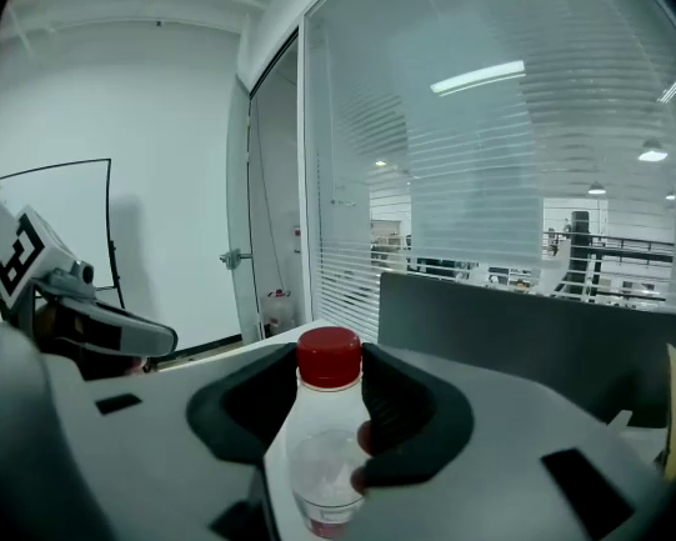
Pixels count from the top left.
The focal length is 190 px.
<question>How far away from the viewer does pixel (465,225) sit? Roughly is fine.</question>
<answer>390 millimeters</answer>
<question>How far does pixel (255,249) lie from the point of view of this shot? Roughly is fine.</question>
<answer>1769 millimeters</answer>
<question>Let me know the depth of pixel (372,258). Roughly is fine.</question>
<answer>596 millimeters</answer>
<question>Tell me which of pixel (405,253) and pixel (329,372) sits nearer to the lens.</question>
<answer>pixel (329,372)</answer>
